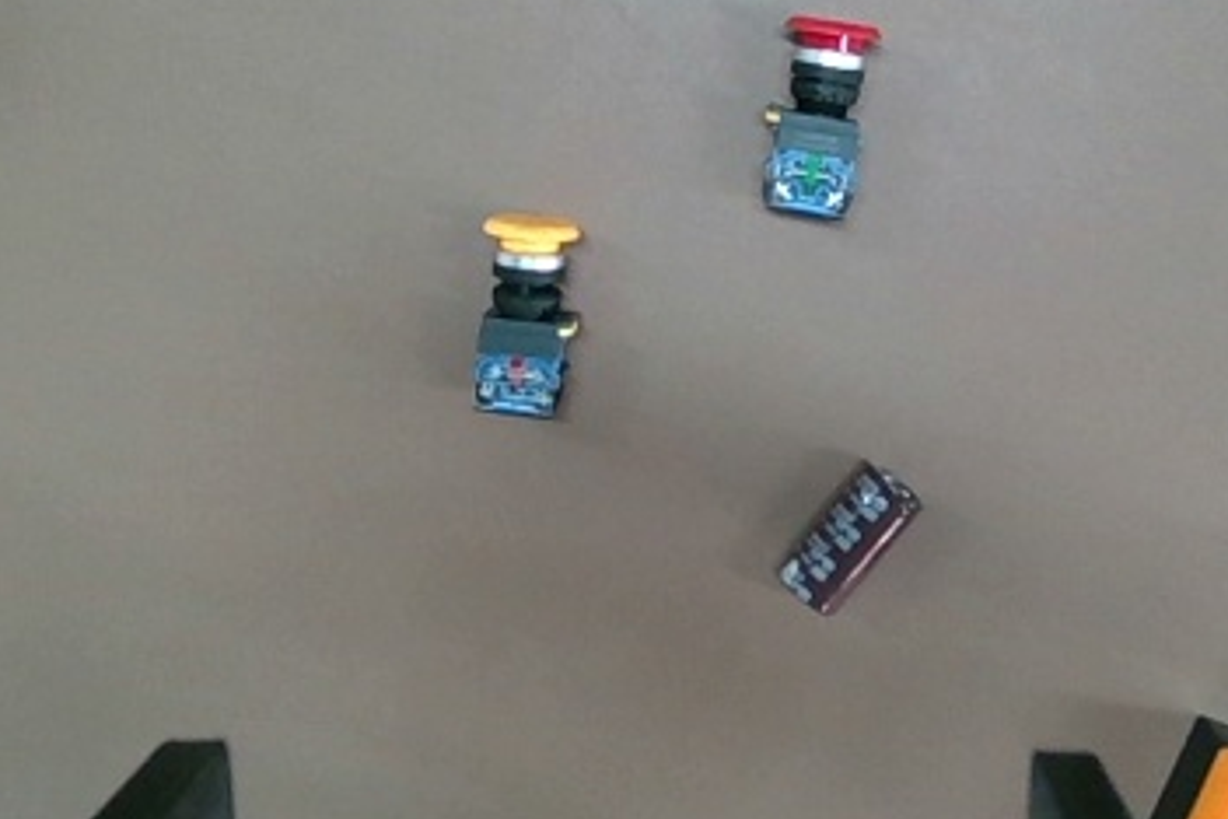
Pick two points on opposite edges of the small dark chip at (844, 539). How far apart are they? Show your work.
Physical size ~ 6.3 cm
Endpoints: (799, 593), (896, 478)
Size in the image = sqrt((896 - 799)**2 + (593 - 478)**2) = 150 px
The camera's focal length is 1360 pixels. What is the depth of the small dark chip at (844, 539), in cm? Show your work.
Distance = focal length * physical size / size in the image = 1360 * 6.3 / 150 = 57.1 cm
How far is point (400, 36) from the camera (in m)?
0.565
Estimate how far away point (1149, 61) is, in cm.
55.9
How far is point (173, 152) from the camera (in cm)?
57.3
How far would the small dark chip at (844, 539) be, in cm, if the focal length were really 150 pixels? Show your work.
Distance = focal length * physical size / size in the image = 150 * 6.3 / 150 = 6.3 cm
